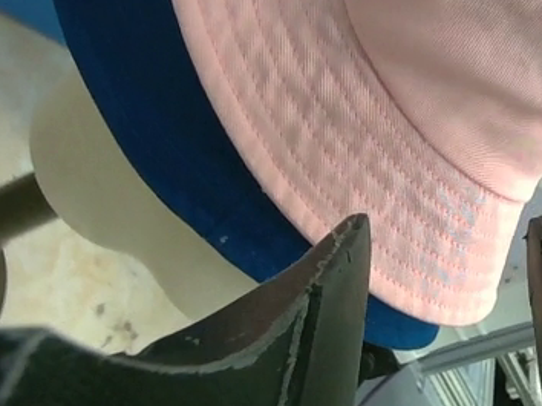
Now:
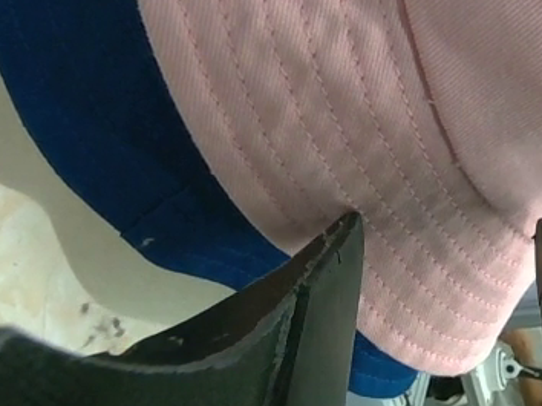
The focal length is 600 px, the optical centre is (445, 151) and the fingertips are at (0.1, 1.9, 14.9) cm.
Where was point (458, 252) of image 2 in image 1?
[452, 220]
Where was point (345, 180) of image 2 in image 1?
[354, 178]
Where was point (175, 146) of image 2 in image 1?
[233, 168]
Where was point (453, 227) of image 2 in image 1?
[441, 198]
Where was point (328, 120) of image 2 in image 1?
[331, 132]
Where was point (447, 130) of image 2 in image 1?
[411, 119]
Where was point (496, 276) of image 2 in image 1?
[483, 230]
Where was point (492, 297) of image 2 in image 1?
[483, 250]
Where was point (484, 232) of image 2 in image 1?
[464, 196]
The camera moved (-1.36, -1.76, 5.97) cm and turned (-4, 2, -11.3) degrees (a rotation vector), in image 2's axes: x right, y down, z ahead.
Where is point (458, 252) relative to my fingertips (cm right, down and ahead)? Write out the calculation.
Match in image 1: (452, 220)
Lens distortion: small
Corrected for the turn = (452, 220) rotated by (4, -2, 11.3) degrees = (422, 176)
Parallax in y = 176 - 252 = -76 px
Pixels from centre = 176 - 151 = 25 px
Depth = (focal length * move down - pixels from centre * move ahead) / parallax = (600 * (-1.76) - 25 * 5.97) / (-76) = (-1056 - 149.25) / (-76) = -1205.25 / (-76) = 15.9 cm
Right of the camera = (x - centre x) * depth / focal length = (458 - 445) * 15.9 / 600 = 0.3 cm
Down from the camera = (y - centre y) * depth / focal length = (252 - 151) * 15.9 / 600 = 2.7 cm
From the fingertips = (right, down, depth) - fingertips = (0.3, 2.7, 15.9) - (0.1, 1.9, 14.9) = (0.2, 0.8, 1.0) cm
Between the fingers? maybe
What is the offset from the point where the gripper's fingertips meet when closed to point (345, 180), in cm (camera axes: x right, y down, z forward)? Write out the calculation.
Match in image 1: (354, 178)
Lens distortion: small
Corrected for the turn = (354, 178) rotated by (4, -2, 11.3) degrees = (333, 116)
Parallax in y = 116 - 180 = -64 px
Pixels from centre = 116 - 151 = -35 px
Depth = (focal length * move down - pixels from centre * move ahead) / parallax = (600 * (-1.76) - (-35) * 5.97) / (-64) = (-1056 - (-208.95)) / (-64) = -847.05 / (-64) = 13.2 cm
Right of the camera = (x - centre x) * depth / focal length = (345 - 445) * 13.2 / 600 = -2.2 cm
Down from the camera = (y - centre y) * depth / focal length = (180 - 151) * 13.2 / 600 = 0.6 cm
From the fingertips = (right, down, depth) - fingertips = (-2.2, 0.6, 13.2) - (0.1, 1.9, 14.9) = (-2.3, -1.3, -1.7) cm
Between the fingers? no
